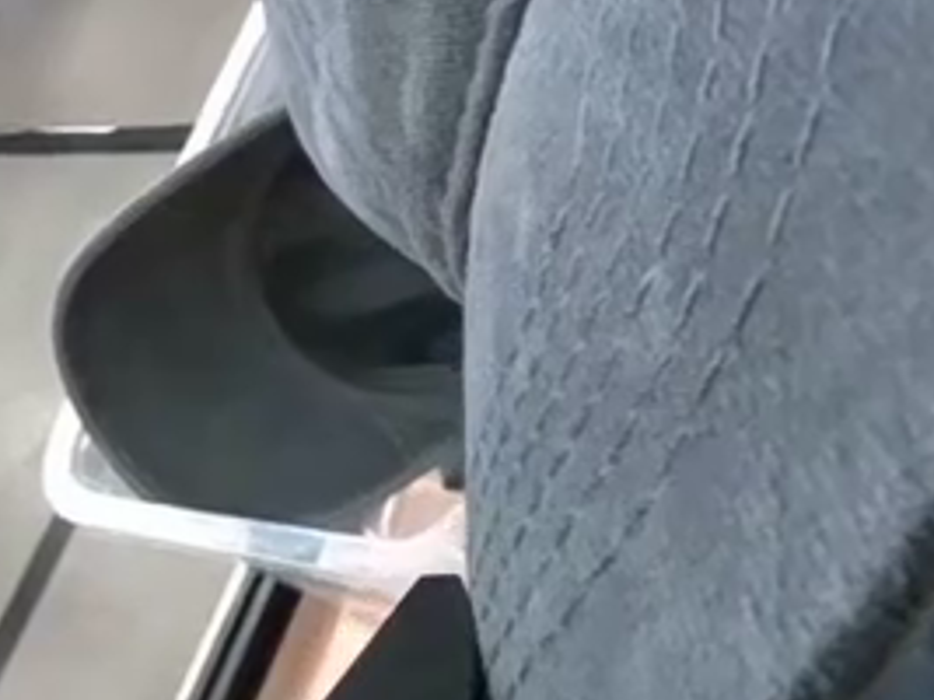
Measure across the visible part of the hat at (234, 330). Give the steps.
Real size: about 12.9 cm
Edges: (126, 211), (384, 496)
Size in the image = sqrt((384 - 126)^2 + (496 - 211)^2) = 384 px
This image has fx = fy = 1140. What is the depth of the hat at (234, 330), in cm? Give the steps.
Distance from the camera = focal length * real size / size in the image = 1140 * 12.9 / 384 = 38.3 cm
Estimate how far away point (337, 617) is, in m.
0.490
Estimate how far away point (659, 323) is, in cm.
7.1
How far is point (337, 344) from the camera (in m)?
0.431
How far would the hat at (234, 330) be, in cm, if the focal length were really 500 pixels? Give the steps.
Distance from the camera = focal length * real size / size in the image = 500 * 12.9 / 384 = 16.8 cm
